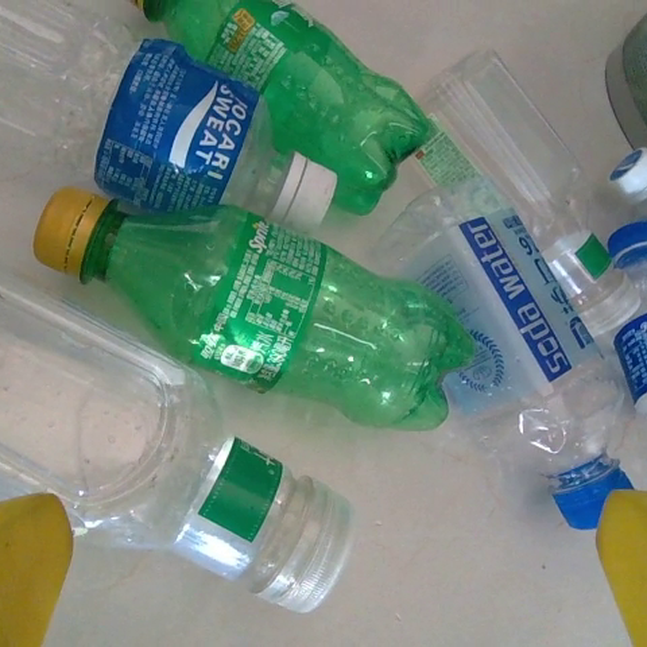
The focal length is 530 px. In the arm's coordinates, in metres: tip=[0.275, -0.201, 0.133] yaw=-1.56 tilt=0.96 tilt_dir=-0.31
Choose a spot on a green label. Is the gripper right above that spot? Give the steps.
Green label: at (237, 504)
Spot straight below the gripper: (230, 541)
Gap right in the image ≈ 0.001 m
Gap up in the image ≈ 0.010 m
Image right, in the arm's axes = (cos(yaw), sin(yaw)) = (cos(-1.56), sin(-1.56)) = (0.011, -1.000)
Image up, in the arm's axes = (-sin(yaw), cos(yaw)) = (1.000, 0.011)
Move = gap right * image right + gap up * image up = 0.001 * (0.011, -1.000) + 0.010 * (1.000, 0.011) = (0.010, -0.001) m
Goal = tip + move = (0.275, -0.201) + (0.010, -0.001) = (0.285, -0.202) m
Distance to move = sqrt(0.010^2 + (-0.001)^2) = 0.010 m
Lined up (within 0.02 m)? 0.010 < 0.02, so yes
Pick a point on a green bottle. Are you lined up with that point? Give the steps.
Green bottle: at (247, 299)
Spot straight below the gripper: (230, 541)
Gap right in the image ≈ -0.003 m
Gap up in the image ≈ 0.072 m
Image right, in the arm's axes = (cos(yaw), sin(yaw)) = (cos(-1.56), sin(-1.56)) = (0.011, -1.000)
Image up, in the arm's axes = (-sin(yaw), cos(yaw)) = (1.000, 0.011)
Move = gap right * image right + gap up * image up = -0.003 * (0.011, -1.000) + 0.072 * (1.000, 0.011) = (0.072, 0.004) m
Goal = tip + move = (0.275, -0.201) + (0.072, 0.004) = (0.347, -0.197) m
Distance to move = sqrt(0.072^2 + 0.004^2) = 0.072 m
Lined up (within 0.02 m)? 0.072 >= 0.02, so no
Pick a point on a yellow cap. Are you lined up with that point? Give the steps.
Yellow cap: at (73, 209)
Spot straight below the gripper: (230, 541)
Gap right in the image ≈ -0.060 m
Gap up in the image ≈ 0.101 m
Image right, in the arm's axes = (cos(yaw), sin(yaw)) = (cos(-1.56), sin(-1.56)) = (0.011, -1.000)
Image up, in the arm's axes = (-sin(yaw), cos(yaw)) = (1.000, 0.011)
Move = gap right * image right + gap up * image up = -0.060 * (0.011, -1.000) + 0.101 * (1.000, 0.011) = (0.100, 0.061) m
Goal = tip + move = (0.275, -0.201) + (0.100, 0.061) = (0.375, -0.140) m
Distance to move = sqrt(0.100^2 + 0.061^2) = 0.117 m
Lined up (within 0.02 m)? 0.117 >= 0.02, so no
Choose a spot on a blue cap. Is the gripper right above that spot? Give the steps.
Blue cap: at (639, 232)
Spot straight below the gripper: (230, 541)
Gap right in the image ≈ 0.243 m
Gap up in the image ≈ 0.178 m
Image right, in the arm's axes = (cos(yaw), sin(yaw)) = (cos(-1.56), sin(-1.56)) = (0.011, -1.000)
Image up, in the arm's axes = (-sin(yaw), cos(yaw)) = (1.000, 0.011)
Move = gap right * image right + gap up * image up = 0.243 * (0.011, -1.000) + 0.178 * (1.000, 0.011) = (0.181, -0.241) m
Goal = tip + move = (0.275, -0.201) + (0.181, -0.241) = (0.456, -0.442) m
Distance to move = sqrt(0.181^2 + (-0.241)^2) = 0.301 m
Lined up (within 0.02 m)? 0.301 >= 0.02, so no
